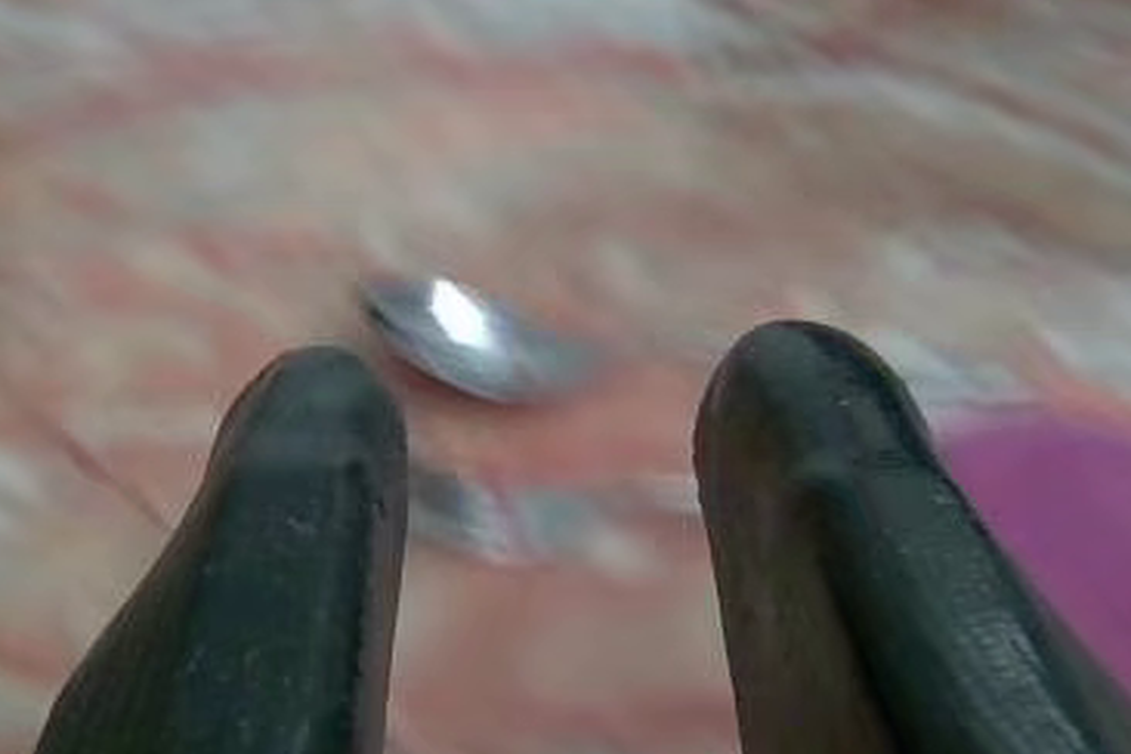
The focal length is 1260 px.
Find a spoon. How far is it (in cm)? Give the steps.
Location: (452, 332)
Edge pixels: (363, 291), (570, 389)
Span in pixels = sqrt((570 - 363)^2 + (389 - 291)^2) = 229 px
Actual span ≈ 5.7 cm
Depth = focal length * actual span / span in pixels = 1260 * 5.7 / 229 = 31.4 cm
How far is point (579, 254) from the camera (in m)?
0.380
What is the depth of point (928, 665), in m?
0.062
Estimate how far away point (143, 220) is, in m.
0.375
